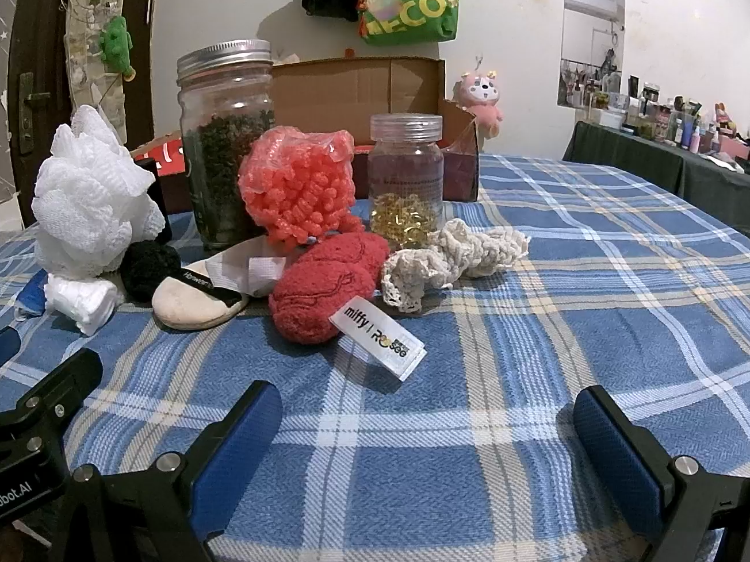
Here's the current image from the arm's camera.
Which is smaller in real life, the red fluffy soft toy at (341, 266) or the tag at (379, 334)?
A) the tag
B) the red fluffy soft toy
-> A)
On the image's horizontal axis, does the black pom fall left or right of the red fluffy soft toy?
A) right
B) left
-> B)
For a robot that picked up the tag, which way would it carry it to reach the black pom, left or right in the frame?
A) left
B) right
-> A)
